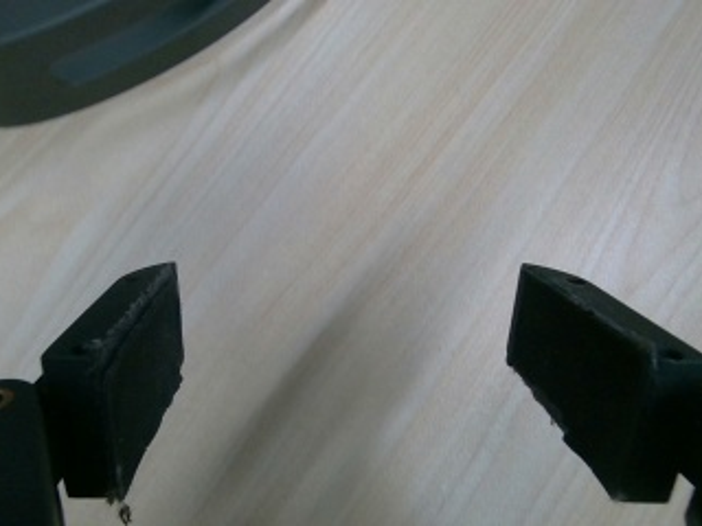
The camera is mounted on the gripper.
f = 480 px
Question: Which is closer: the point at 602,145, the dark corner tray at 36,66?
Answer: Going with the dark corner tray at 36,66.

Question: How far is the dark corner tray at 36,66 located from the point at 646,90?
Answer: Best guess: 21.3 centimetres.

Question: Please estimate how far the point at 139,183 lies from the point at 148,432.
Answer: Close to 10.9 centimetres.

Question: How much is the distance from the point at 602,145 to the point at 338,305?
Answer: Around 11.2 centimetres.

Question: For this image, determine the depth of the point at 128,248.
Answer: Maybe 15.7 centimetres.

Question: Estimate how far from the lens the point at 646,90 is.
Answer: Maybe 18.8 centimetres.

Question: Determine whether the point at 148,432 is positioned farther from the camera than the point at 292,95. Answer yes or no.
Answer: No

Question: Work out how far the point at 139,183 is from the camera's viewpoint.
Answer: That's 16.2 centimetres.

